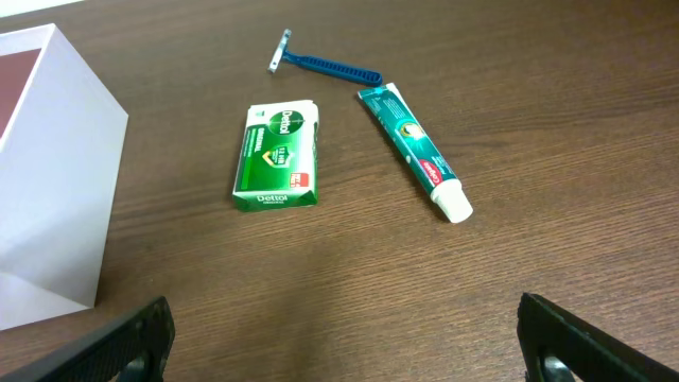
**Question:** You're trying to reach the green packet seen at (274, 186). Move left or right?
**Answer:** left

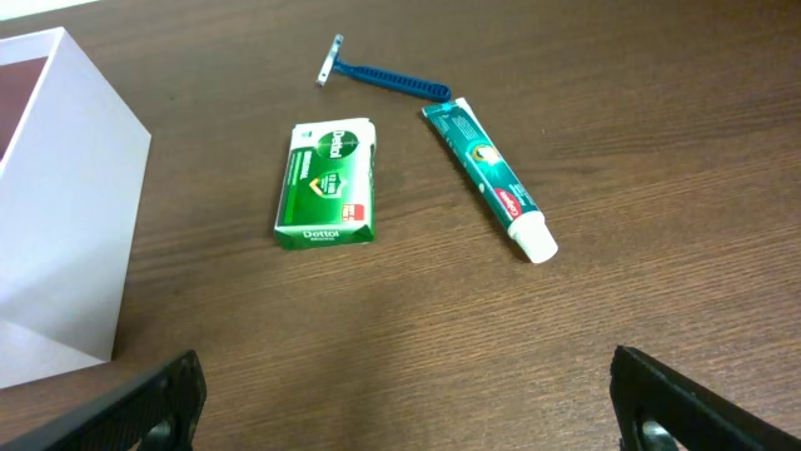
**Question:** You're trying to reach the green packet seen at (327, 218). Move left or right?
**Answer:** left

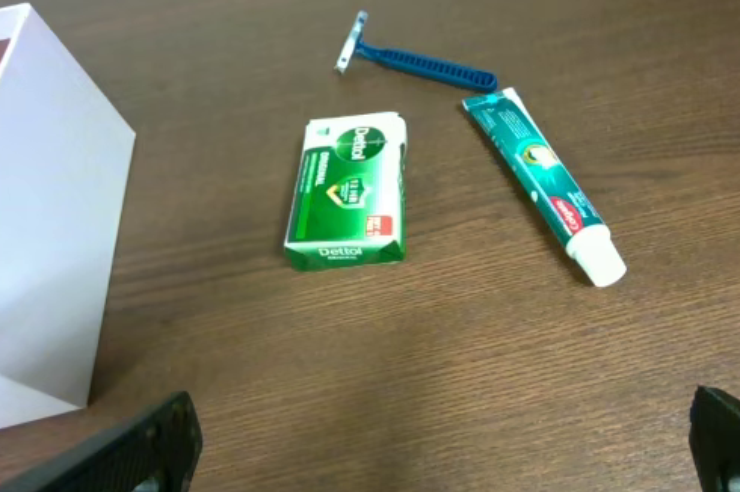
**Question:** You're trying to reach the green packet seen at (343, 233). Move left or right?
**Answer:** left

